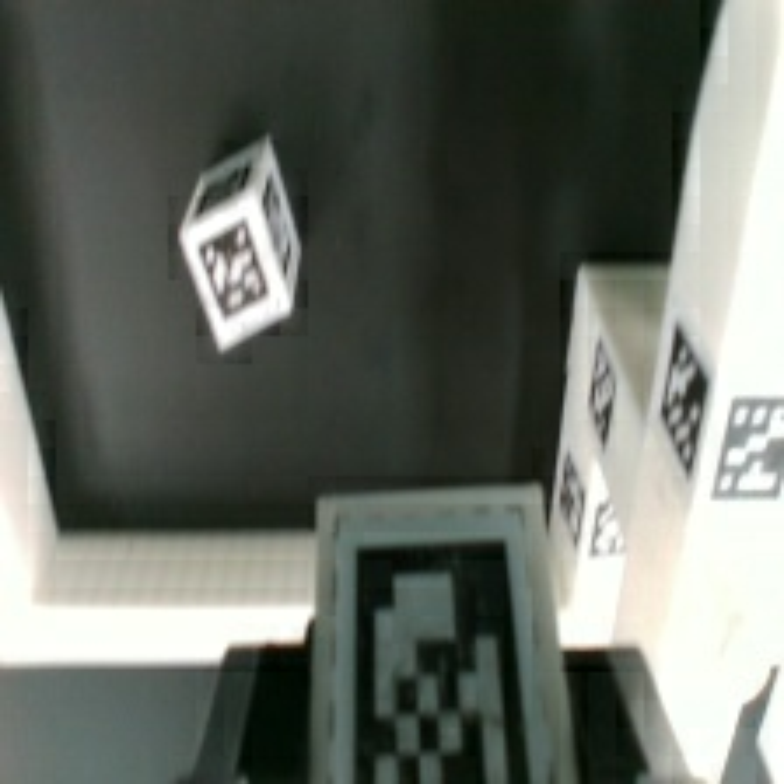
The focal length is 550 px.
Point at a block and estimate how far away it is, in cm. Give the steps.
Position in the image: (239, 232)
Edges: (185, 260), (296, 228)
Span in the image = sqrt((296 - 185)^2 + (260 - 228)^2) = 116 px
Actual span ≈ 4.4 cm
Distance = focal length * actual span / span in the image = 550 * 4.4 / 116 = 20.9 cm
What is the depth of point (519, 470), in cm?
27.8
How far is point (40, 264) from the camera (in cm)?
23.7
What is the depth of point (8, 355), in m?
0.24
